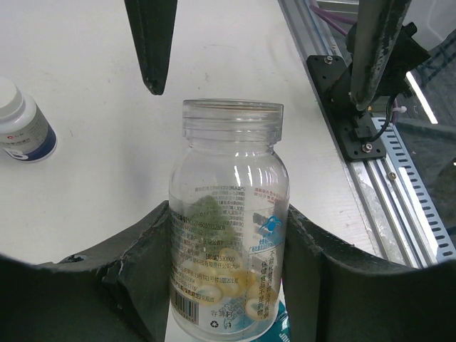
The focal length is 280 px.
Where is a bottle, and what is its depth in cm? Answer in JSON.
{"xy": [230, 192], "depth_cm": 9.8}
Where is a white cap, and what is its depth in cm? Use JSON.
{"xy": [11, 100], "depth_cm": 23.8}
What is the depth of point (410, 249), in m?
0.360
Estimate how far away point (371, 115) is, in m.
0.446
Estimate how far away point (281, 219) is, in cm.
10.7
